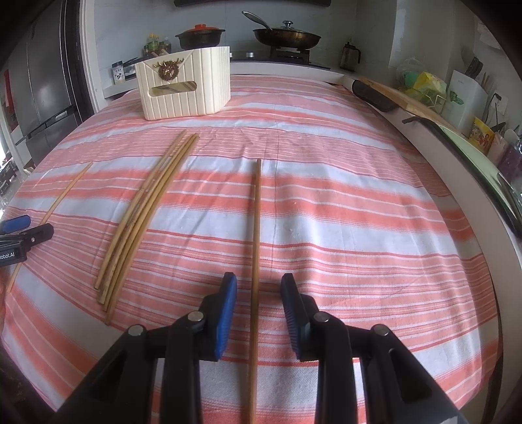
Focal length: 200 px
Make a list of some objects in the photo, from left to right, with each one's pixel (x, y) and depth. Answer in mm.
wooden chopstick: [112, 269], 120 mm
wooden chopstick: [132, 244], 136 mm
wooden chopstick: [155, 173], 194 mm
gas stove: [276, 55], 668 mm

